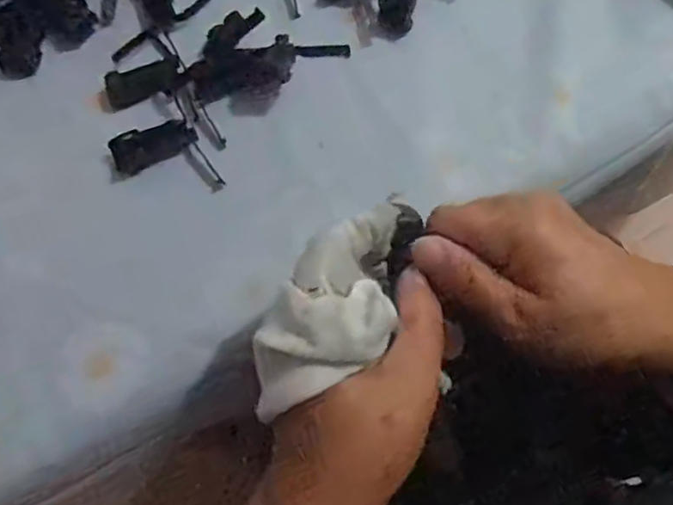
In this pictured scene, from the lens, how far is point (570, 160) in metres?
0.354

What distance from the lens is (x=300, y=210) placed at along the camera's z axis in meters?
0.366

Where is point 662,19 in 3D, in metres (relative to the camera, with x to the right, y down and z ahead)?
(0.215, -0.154, 0.365)

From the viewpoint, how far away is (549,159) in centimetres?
35.0

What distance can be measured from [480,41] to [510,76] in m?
0.033

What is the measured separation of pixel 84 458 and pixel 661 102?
379mm

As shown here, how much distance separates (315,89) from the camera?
38.8 centimetres

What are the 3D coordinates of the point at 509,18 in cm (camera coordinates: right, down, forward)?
(11.6, -15.6, 38.3)

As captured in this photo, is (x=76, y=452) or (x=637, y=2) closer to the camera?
(x=76, y=452)

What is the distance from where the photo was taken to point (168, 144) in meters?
0.387

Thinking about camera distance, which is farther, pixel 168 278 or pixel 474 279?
pixel 168 278

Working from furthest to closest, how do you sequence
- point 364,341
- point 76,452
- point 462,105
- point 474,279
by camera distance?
1. point 462,105
2. point 76,452
3. point 474,279
4. point 364,341

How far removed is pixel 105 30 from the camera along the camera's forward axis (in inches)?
16.83

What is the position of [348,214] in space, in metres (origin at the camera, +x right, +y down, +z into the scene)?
(0.009, -0.024, 0.360)

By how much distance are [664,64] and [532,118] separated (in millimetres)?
94

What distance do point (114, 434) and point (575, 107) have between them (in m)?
0.313

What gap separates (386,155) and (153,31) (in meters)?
0.183

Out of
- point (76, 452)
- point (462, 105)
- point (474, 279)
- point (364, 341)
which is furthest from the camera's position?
point (462, 105)

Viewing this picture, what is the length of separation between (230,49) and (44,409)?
0.746 ft

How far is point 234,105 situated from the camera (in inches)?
15.39

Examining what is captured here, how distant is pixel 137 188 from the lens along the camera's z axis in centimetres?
38.1

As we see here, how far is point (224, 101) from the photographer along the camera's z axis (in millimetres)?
392

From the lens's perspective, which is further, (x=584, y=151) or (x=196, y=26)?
(x=196, y=26)
